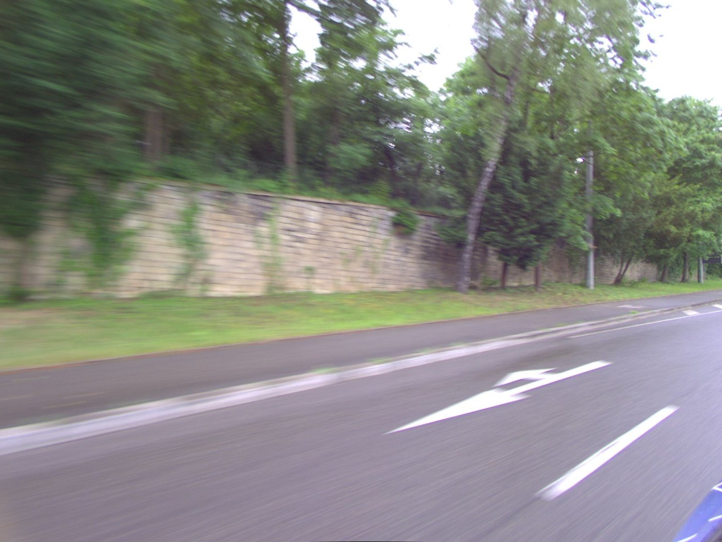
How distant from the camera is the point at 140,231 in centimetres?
1138

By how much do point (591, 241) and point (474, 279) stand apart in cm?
840

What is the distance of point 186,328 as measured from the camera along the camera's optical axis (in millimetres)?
8767

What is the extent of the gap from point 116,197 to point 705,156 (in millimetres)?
44158

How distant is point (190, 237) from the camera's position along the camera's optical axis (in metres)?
12.2

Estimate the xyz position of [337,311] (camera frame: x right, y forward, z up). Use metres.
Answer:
(-0.61, 11.75, -1.03)

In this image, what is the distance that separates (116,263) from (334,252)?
22.1 feet

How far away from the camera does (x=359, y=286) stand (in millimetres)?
16206

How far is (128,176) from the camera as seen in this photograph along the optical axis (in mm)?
10842

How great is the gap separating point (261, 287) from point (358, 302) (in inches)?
118

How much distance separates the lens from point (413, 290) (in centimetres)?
1713

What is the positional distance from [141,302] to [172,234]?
87.6 inches

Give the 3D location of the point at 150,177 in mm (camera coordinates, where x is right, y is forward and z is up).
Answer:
(-5379, 11549, 2296)

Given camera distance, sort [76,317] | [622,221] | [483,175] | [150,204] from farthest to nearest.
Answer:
[622,221] → [483,175] → [150,204] → [76,317]

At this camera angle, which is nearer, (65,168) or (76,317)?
(76,317)

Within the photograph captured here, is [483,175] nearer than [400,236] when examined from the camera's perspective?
Yes

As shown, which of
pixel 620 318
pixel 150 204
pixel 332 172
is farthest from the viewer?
pixel 332 172

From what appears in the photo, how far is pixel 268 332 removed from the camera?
8.63 metres

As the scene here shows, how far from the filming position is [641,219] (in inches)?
937

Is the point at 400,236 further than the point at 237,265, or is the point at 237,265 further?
the point at 400,236

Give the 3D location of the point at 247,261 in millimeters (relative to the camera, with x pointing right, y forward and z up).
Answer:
(-3345, 13336, 265)

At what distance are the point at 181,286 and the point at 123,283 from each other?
1.40m

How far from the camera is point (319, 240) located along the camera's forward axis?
15041 mm
